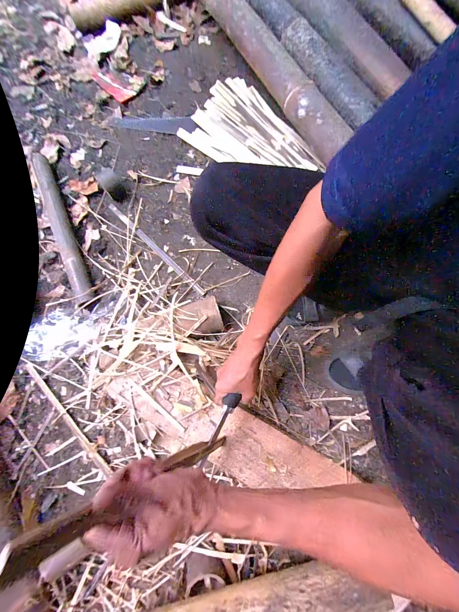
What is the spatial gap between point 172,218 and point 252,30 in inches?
21.89

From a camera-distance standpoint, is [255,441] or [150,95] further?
[150,95]

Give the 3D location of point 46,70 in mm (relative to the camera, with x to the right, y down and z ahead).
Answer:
(-637, -820, 837)

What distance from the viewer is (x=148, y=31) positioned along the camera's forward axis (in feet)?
2.901

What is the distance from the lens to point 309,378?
1.867 ft

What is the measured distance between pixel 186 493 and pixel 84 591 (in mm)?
498

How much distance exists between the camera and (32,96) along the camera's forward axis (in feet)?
2.624

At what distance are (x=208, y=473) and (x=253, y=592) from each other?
0.608 feet

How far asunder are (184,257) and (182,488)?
1.700 ft

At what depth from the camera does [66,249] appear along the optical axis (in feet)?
2.032

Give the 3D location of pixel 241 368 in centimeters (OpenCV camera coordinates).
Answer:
(2.0, 10.4, 40.0)

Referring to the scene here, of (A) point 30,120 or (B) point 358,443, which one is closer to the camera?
(B) point 358,443

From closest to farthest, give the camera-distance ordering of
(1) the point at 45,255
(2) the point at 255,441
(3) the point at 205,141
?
(2) the point at 255,441
(1) the point at 45,255
(3) the point at 205,141

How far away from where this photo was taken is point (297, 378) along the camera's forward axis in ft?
1.868

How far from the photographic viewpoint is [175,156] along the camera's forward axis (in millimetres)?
730

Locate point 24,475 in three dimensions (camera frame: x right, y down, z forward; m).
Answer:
(-0.445, 0.368, 0.521)

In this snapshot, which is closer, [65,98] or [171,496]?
[171,496]

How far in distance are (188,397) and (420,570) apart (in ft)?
1.292

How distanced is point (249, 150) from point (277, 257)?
1.712 feet

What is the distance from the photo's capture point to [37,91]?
0.804m

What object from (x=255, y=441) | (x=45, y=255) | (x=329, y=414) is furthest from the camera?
(x=45, y=255)

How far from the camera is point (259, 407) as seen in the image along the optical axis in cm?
54.5

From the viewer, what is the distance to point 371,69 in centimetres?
59.2
